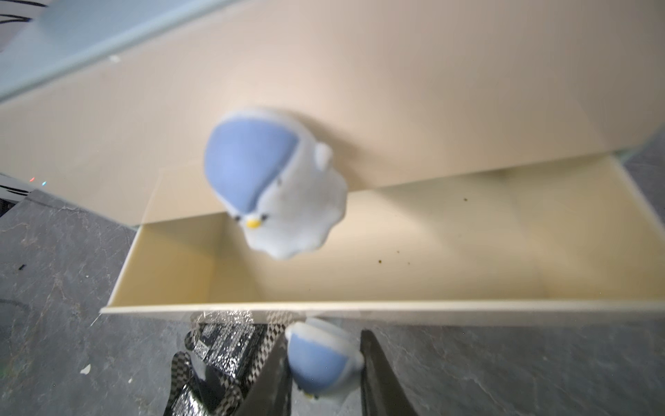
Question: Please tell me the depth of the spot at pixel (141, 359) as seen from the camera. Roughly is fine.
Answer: 8 inches.

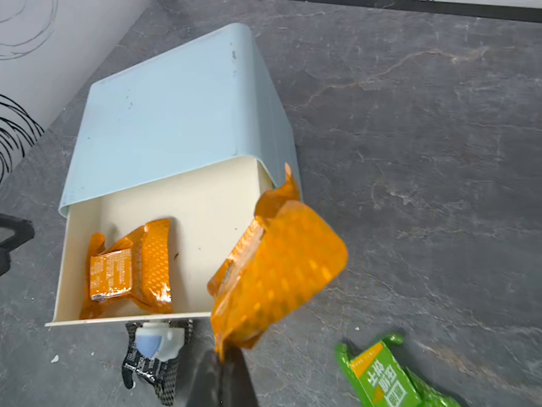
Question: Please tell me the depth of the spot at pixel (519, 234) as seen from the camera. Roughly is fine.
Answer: 12 inches.

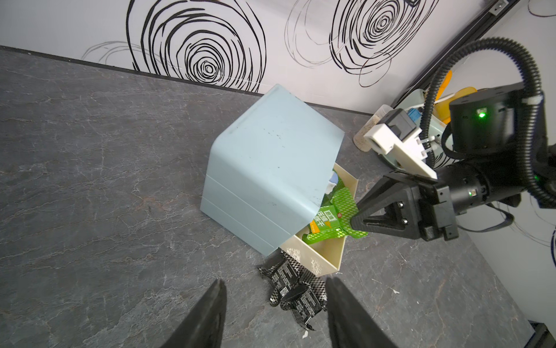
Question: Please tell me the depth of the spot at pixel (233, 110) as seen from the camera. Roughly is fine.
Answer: 19 inches.

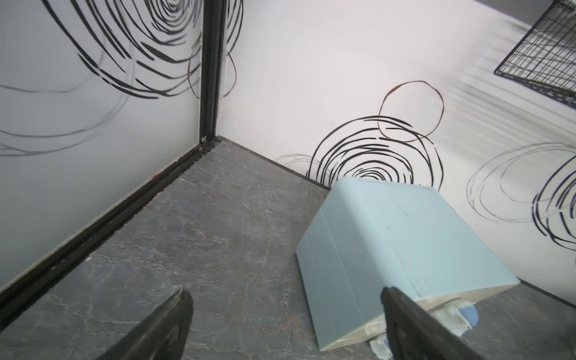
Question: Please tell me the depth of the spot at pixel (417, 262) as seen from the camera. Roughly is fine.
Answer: 7 inches.

